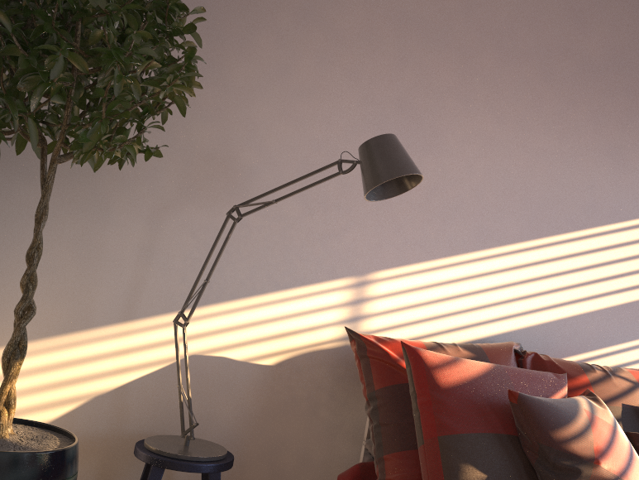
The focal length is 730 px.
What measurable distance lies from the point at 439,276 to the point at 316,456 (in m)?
0.88

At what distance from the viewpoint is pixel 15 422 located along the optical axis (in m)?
2.23

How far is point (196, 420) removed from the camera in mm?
2447

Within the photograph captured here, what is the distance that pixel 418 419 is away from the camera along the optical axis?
2312 millimetres

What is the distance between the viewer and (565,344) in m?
3.12

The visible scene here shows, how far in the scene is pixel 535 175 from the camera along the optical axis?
310cm

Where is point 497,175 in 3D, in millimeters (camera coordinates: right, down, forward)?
(736, -267, 3053)

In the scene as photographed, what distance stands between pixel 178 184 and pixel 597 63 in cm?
185

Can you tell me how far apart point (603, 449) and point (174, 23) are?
1825mm

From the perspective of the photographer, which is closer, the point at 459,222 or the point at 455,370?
the point at 455,370

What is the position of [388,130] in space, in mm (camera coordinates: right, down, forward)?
(272, -430, 2938)

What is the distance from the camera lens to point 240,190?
2786 mm

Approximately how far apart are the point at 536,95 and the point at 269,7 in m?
1.16

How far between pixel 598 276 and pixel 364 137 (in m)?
1.20

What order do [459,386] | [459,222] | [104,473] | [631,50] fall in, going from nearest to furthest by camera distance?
1. [459,386]
2. [104,473]
3. [459,222]
4. [631,50]

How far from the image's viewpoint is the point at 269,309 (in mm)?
2797

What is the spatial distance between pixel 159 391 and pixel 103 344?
0.27 m

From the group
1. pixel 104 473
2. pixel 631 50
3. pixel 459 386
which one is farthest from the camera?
pixel 631 50

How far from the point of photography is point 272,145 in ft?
9.25

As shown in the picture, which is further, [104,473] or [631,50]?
[631,50]

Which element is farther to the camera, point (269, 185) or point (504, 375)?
point (269, 185)

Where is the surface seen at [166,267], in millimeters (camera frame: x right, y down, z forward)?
(-562, 103, 2706)

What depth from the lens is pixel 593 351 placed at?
10.3 ft
